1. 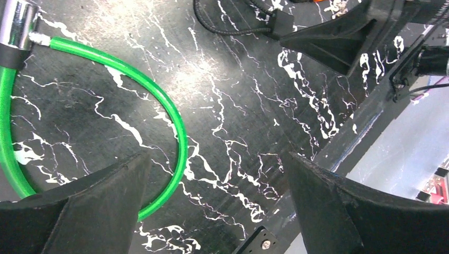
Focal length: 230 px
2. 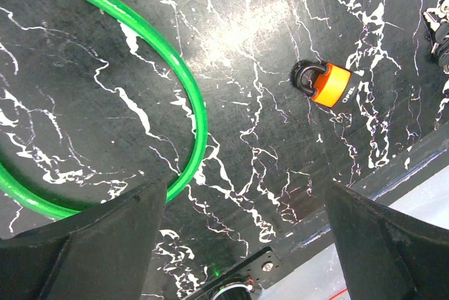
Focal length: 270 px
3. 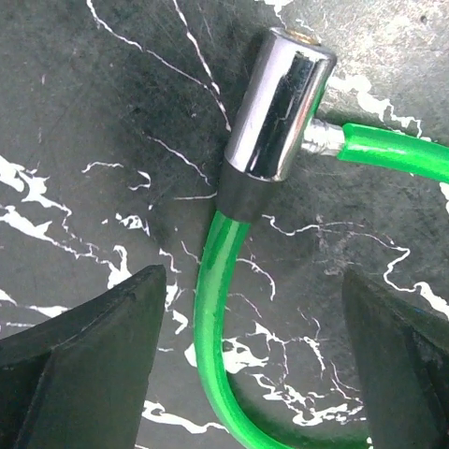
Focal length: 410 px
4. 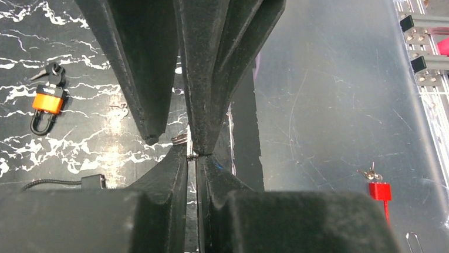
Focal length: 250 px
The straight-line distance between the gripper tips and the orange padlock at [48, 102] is 0.373 m.
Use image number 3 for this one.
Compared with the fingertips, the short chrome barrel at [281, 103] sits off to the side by 0.009 m right.
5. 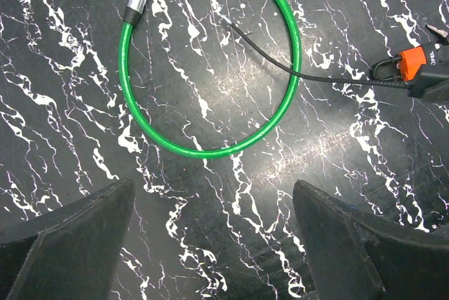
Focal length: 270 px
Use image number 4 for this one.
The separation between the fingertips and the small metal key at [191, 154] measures 0.034 m.
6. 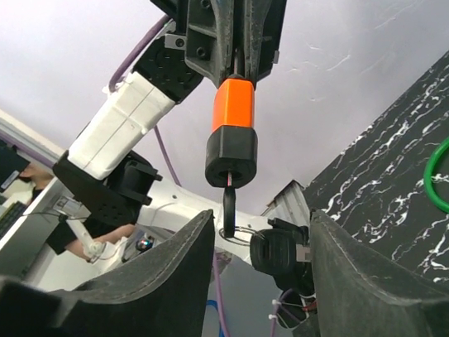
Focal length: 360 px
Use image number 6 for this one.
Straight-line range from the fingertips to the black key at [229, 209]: 0.022 m.
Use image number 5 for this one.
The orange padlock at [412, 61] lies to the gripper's right.
